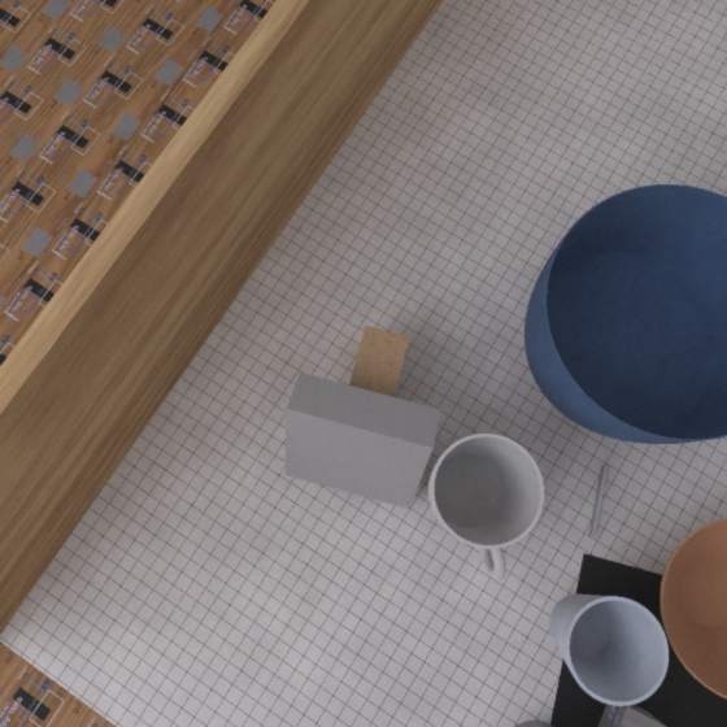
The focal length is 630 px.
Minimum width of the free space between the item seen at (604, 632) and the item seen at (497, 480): 6.1 centimeters
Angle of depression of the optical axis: 79 degrees
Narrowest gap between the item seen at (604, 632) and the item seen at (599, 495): 5.4 centimeters
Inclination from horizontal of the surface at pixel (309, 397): 26 degrees
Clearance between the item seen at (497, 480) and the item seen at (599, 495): 8.5 centimeters
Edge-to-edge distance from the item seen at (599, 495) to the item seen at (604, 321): 2.8 centimeters
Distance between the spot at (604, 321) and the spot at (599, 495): 17.6 centimeters
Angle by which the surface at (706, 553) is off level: 49 degrees
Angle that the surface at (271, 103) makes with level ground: 90 degrees
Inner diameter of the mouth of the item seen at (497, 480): 8.6 centimeters
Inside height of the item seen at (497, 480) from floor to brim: 10.6 centimeters
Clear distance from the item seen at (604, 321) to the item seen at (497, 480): 6.4 centimeters
